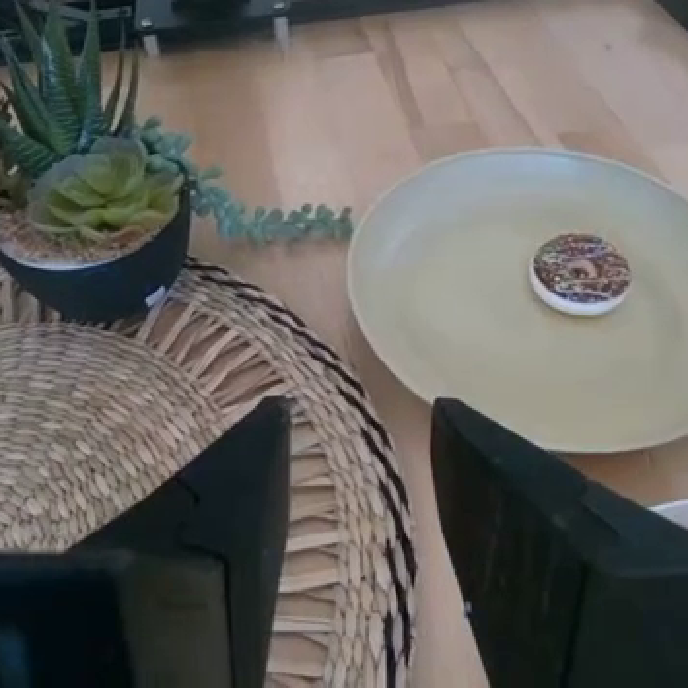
Input: For the small potted succulent to end up at the small brown donut, does it shift right or left?
(1) right (2) left
Output: 1
Input: If the small potted succulent is your reference, is the yellow plate at x=496, y=358 up or down in this image?
(1) up (2) down
Output: 2
Input: The yellow plate at x=496, y=358 is fixed in place; which horizontal direction should the small potted succulent be shifted to reach it?
(1) left (2) right
Output: 2
Input: Does a 100 mm forward stroke of the gripper leave the fingertips short of the small potted succulent?
(1) No (2) Yes
Output: 2
